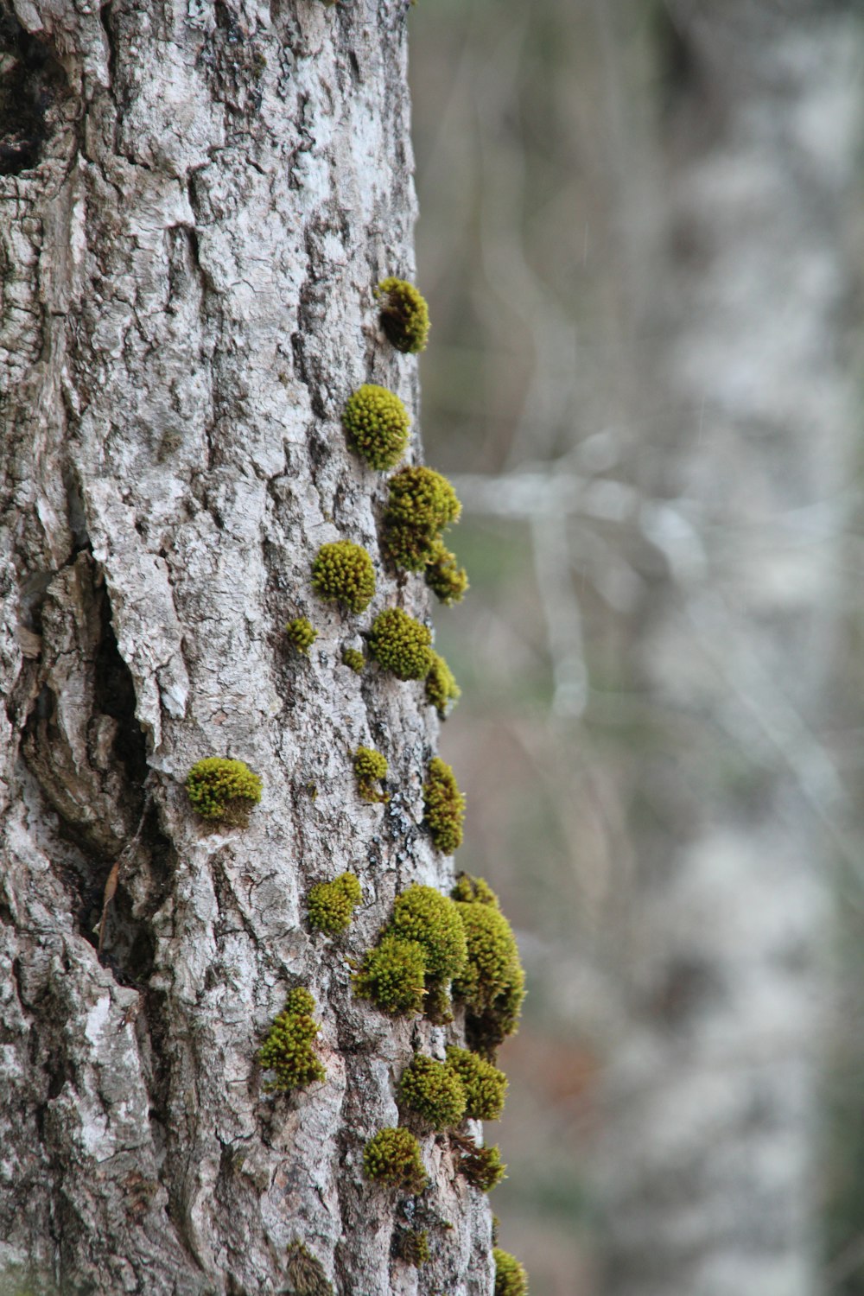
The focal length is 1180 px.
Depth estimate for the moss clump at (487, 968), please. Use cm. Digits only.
35.2
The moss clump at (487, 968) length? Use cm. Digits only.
5.3
